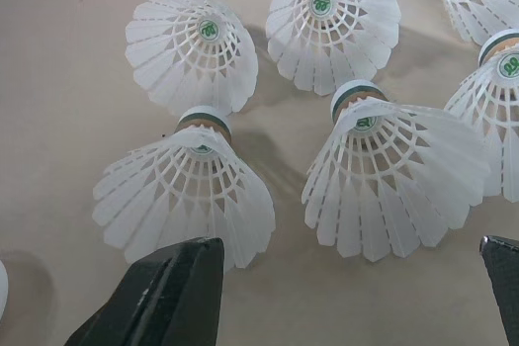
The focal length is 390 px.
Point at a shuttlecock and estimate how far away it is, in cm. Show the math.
Location: (332, 23)
Endpoints: (266, 34), (397, 34)
Apparent span = 397 - 266 = 131 px
Actual span ≈ 7.3 cm
Depth = focal length × actual span / apparent span = 390 × 7.3 / 131 = 21.7 cm
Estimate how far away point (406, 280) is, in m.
0.142
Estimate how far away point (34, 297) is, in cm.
16.1
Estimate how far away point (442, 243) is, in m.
0.148
